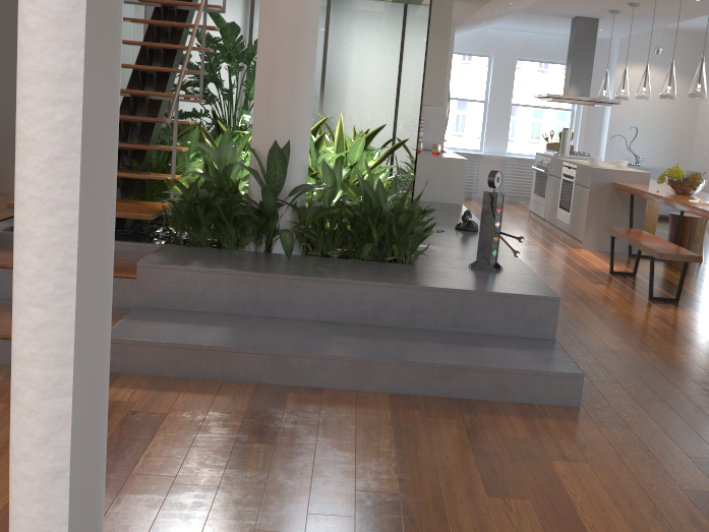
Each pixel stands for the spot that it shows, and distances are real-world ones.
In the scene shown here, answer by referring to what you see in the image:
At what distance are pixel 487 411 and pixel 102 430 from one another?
285 cm

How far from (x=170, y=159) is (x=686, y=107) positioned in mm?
9415

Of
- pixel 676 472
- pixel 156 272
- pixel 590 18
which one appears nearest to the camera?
pixel 676 472

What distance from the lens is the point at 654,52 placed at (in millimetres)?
12193

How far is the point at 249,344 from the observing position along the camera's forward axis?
3.97 m

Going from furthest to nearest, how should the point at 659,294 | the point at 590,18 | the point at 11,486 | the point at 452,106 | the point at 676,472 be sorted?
the point at 452,106 → the point at 590,18 → the point at 659,294 → the point at 676,472 → the point at 11,486

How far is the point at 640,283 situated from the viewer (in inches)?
287

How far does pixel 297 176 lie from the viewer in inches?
199

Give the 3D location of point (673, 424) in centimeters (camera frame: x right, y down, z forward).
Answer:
(137, 68, 380)

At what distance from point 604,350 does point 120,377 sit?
2.64m

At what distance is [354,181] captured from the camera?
5962 millimetres

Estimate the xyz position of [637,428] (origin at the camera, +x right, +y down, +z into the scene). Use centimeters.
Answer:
(118, 68, 371)

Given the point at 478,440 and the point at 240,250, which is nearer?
the point at 478,440

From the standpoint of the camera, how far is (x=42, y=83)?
3.13 ft

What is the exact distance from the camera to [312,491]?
9.45 ft

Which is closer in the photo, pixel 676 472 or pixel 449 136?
pixel 676 472

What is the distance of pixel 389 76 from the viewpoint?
9169 mm

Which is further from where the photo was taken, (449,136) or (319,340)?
(449,136)

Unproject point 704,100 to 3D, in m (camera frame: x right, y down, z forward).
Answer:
(5.08, -2.41, 12.84)

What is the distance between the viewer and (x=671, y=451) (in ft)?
11.4

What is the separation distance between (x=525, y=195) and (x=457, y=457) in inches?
426

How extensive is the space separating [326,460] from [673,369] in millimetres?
2369

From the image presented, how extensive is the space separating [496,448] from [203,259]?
6.47 feet
